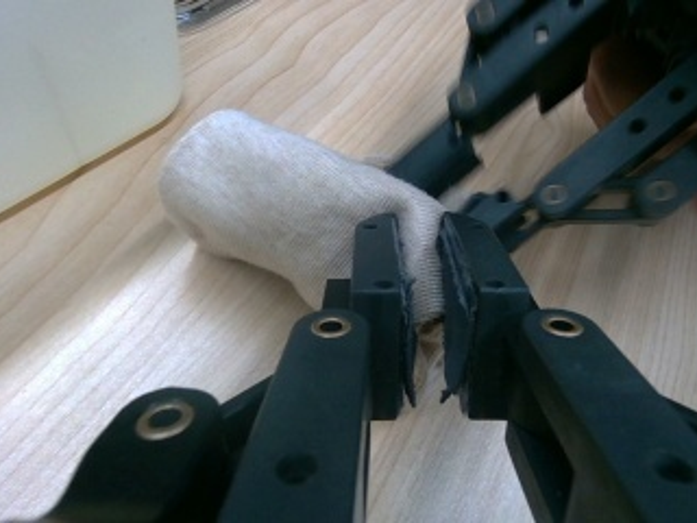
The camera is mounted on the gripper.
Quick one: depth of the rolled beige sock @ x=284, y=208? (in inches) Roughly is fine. 4 inches
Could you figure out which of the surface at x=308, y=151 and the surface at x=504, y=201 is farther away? the surface at x=504, y=201
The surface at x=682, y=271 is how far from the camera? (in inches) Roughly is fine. 7 inches
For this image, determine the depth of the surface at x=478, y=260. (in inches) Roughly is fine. 3 inches
